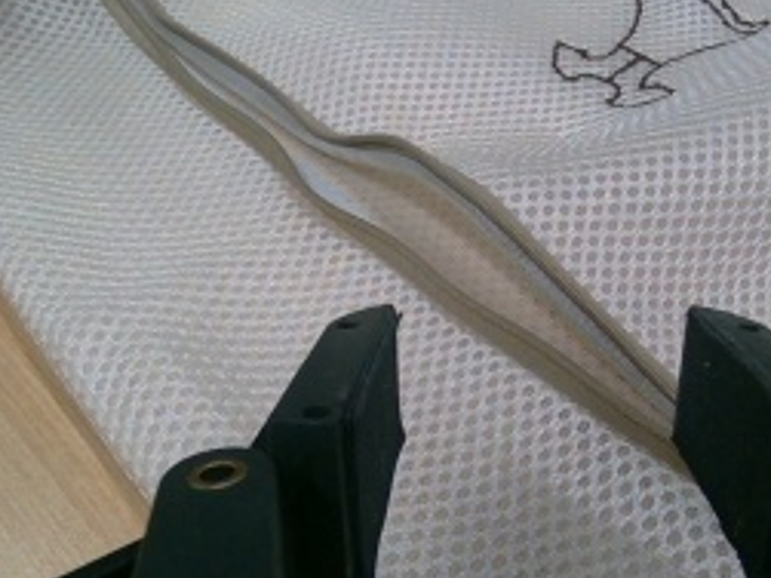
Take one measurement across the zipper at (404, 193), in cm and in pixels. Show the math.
True size ≈ 2.8 cm
Edges: (364, 244), (433, 157)
Apparent size = sqrt((433 - 364)^2 + (244 - 157)^2) = 111 px
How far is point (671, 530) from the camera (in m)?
0.131
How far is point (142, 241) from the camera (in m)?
0.169
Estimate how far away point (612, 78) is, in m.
0.209
